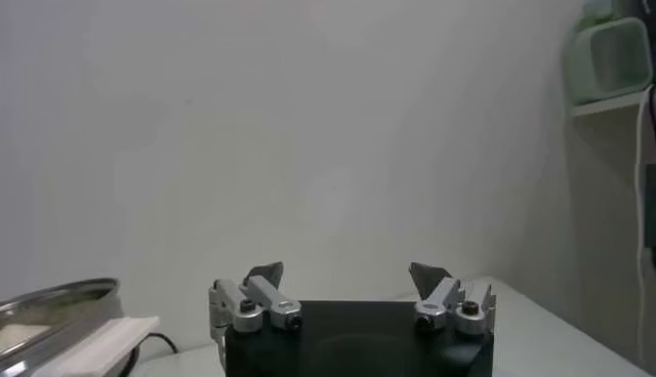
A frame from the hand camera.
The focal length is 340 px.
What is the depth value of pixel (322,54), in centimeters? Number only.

63.2

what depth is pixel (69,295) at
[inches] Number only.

15.6

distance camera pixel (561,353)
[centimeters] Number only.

41.0

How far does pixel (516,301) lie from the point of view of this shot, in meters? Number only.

0.553

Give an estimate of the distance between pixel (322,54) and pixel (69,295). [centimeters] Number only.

53.6

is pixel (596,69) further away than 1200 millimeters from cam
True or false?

False.

